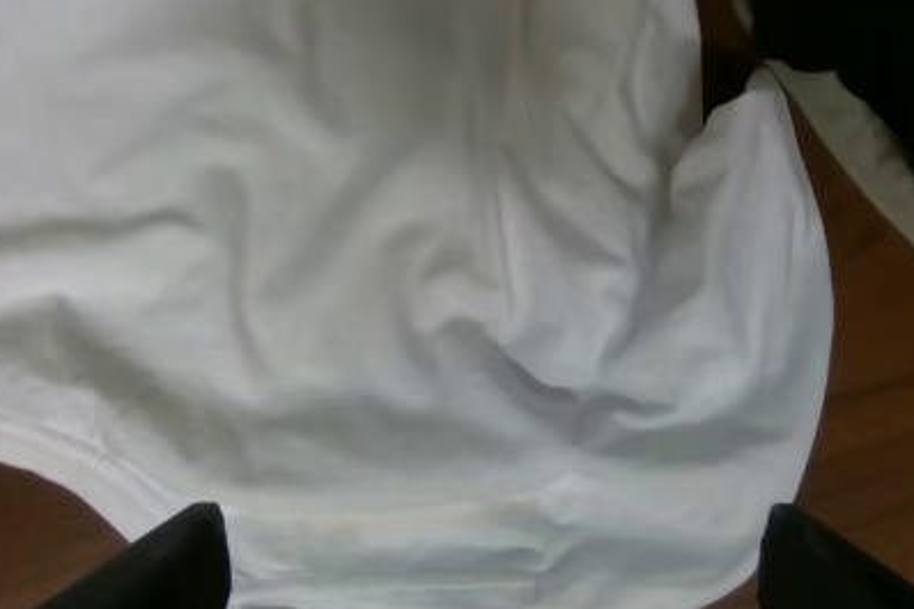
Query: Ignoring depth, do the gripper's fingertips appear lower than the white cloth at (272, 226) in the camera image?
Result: Yes.
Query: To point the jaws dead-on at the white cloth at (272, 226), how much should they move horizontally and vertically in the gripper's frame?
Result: Go 0.087 meters left and 0.027 meters down.
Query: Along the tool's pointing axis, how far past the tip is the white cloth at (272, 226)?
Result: Estimated 0.203 meters.
